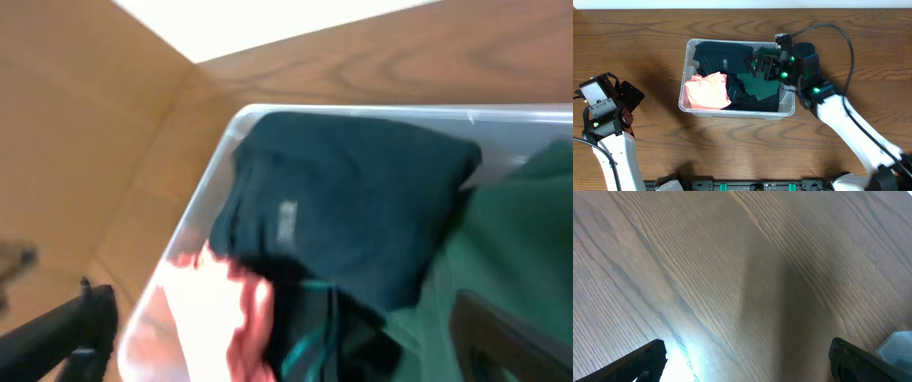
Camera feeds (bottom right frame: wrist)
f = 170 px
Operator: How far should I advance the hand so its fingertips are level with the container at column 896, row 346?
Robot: ~16.3 centimetres
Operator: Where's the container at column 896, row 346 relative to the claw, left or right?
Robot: right
